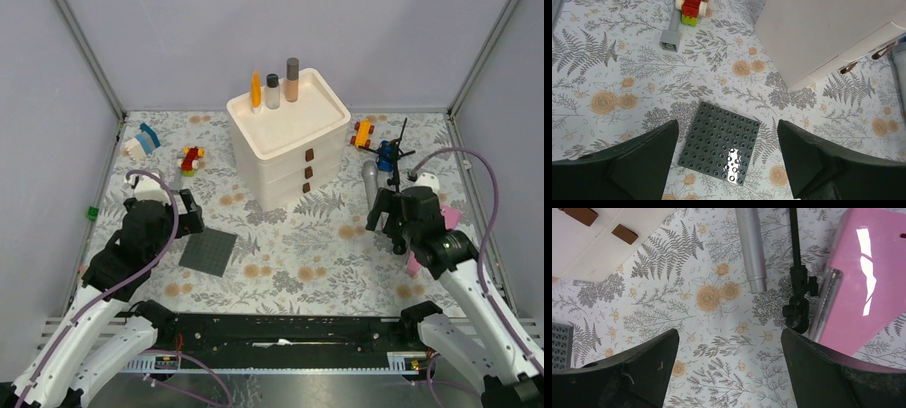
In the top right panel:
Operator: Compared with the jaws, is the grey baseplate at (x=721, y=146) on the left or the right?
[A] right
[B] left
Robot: [B]
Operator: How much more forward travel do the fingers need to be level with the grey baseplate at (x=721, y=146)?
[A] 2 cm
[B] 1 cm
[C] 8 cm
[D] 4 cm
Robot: [C]
